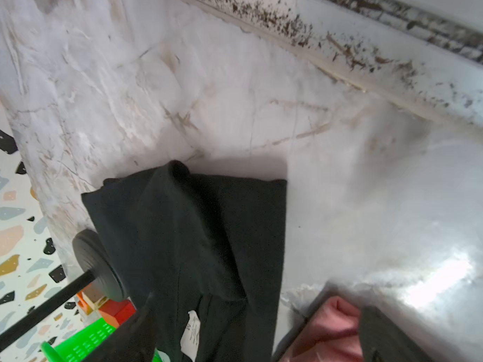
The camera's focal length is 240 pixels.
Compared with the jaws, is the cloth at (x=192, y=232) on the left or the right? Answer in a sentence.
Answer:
To grasp the cloth at (x=192, y=232), the jaws have to slide left.
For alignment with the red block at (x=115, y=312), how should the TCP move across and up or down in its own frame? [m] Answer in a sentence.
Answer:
In the gripper's frame, pointing the fingers straight at the red block at (x=115, y=312) calls for a shift of 0.220 m to the left and 0.234 m down.
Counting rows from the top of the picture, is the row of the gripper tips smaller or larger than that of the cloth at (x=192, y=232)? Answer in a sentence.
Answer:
The row number is larger for the gripper tips.
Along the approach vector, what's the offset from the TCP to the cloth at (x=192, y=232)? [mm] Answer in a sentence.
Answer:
The gripper's remaining advance to be level with the cloth at (x=192, y=232) is 70 mm.
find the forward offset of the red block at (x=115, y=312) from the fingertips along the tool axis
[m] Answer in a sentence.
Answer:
For the fingertips to be even with the red block at (x=115, y=312), the arm must advance 0.175 m.
